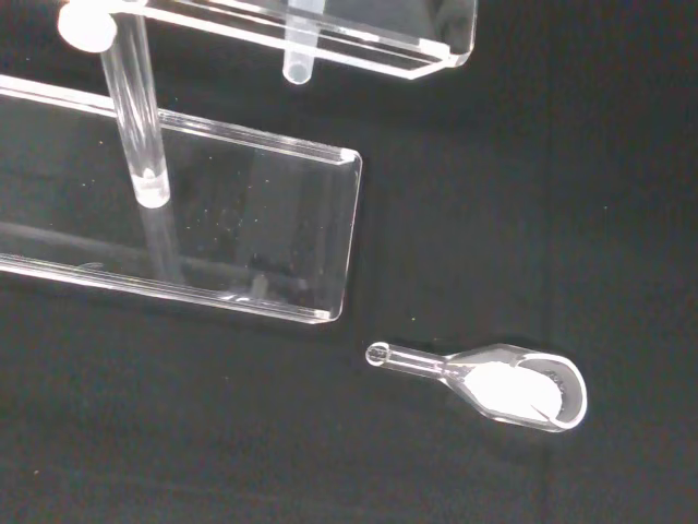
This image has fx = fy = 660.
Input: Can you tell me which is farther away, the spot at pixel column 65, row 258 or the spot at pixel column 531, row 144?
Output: The farther one is the spot at pixel column 531, row 144.
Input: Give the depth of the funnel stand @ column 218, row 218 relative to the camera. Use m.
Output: The depth is 0.333 m.
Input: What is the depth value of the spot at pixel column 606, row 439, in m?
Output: I'd say 0.331 m.
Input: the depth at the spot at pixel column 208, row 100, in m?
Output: Looks like 0.357 m.
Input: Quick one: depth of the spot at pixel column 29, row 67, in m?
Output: It's about 0.344 m away.
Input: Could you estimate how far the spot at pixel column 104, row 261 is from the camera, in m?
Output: 0.314 m from the camera.
